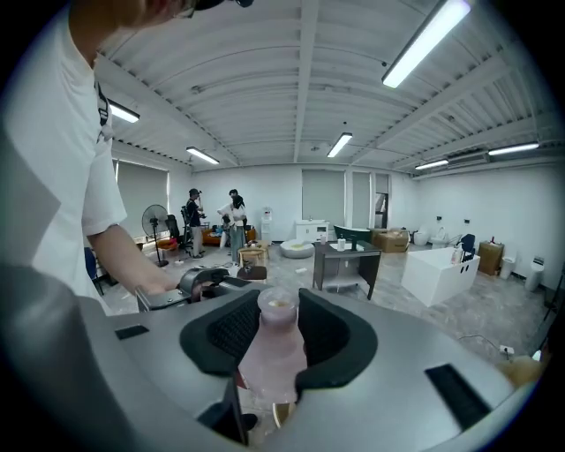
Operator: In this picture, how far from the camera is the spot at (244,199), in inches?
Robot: About 176.2 in.
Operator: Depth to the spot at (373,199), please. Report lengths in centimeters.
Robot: About 429.9 cm.
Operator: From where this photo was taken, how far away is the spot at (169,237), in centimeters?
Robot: About 333.8 cm.
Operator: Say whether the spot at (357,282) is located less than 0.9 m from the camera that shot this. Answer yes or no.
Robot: No.
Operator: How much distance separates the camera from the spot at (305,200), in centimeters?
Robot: About 444.2 cm.
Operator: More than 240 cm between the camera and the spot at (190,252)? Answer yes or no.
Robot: Yes.
